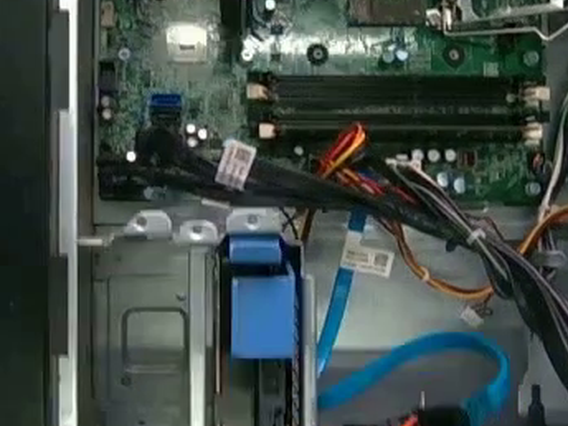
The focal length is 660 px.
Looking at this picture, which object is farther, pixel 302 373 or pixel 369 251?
pixel 369 251

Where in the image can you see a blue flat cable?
(441, 342)

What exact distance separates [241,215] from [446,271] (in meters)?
0.198

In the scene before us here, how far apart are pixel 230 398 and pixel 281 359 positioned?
0.071 ft

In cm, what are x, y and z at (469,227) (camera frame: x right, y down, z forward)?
(8.2, 0.6, 30.1)

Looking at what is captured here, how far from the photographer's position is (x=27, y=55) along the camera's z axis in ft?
0.632

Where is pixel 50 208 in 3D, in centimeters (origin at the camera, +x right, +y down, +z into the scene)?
(-7.1, -0.1, 19.4)

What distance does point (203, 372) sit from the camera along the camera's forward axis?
216 mm

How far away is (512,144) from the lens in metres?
0.372

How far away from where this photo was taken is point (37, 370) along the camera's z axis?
7.52 inches

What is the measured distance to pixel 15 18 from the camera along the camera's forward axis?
0.193 m

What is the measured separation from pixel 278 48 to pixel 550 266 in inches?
7.19

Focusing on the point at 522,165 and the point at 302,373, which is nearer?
the point at 302,373

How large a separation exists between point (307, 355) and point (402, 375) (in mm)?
170

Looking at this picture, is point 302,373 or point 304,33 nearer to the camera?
point 302,373

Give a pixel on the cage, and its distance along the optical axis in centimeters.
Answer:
[142, 345], 36.2 centimeters

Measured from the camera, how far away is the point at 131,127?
1.150ft

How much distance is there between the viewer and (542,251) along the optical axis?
0.348m

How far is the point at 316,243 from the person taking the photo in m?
0.376
